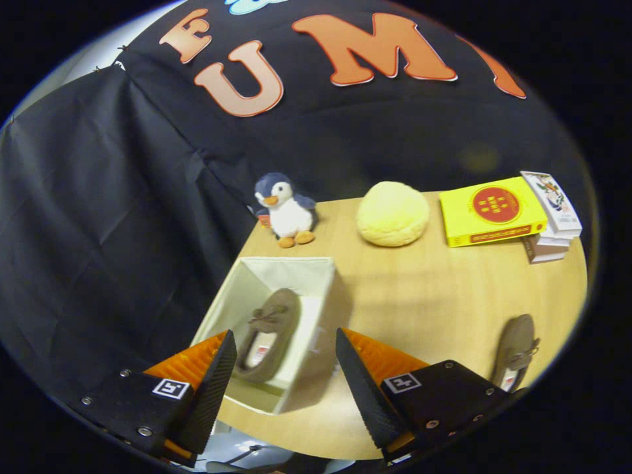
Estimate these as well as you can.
1. What depth would a depth sensor at the camera report for the spot at <361, 267>? Reply in plain English.
I'd say 49.6 cm.
2. Need to know if the spot at <328, 140> is further from the camera than the spot at <396, 129>. True or false?
true
3. What depth does the camera see the spot at <150, 162> at? Reply in plain English.
Depth: 65.5 cm.
4. how far away is the spot at <158, 130> from the camera in this shot
Reply in plain English.
About 62.2 cm from the camera.
5. Is the spot at <152, 325> out past 30 cm from the camera? True or false?
true
6. What distance is the spot at <411, 233> from the camera at? Reply in plain English.
The spot at <411, 233> sits about 44.0 cm away.
